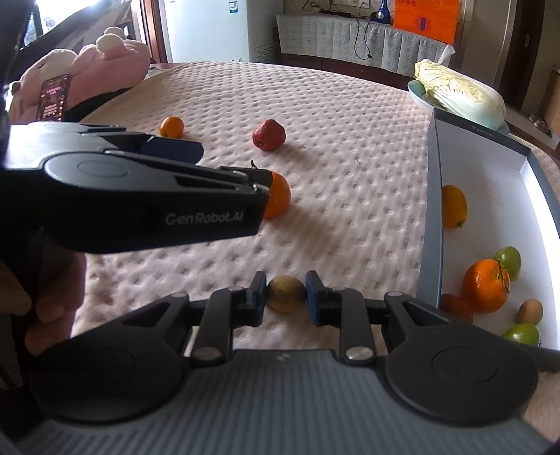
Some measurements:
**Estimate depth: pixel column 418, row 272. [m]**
0.175

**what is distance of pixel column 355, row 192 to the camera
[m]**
0.235

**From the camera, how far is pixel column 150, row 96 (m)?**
0.428

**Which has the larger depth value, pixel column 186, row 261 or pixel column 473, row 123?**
pixel column 473, row 123

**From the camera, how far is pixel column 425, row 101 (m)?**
0.333

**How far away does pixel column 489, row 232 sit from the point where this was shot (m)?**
0.193

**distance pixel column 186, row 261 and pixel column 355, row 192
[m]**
0.158

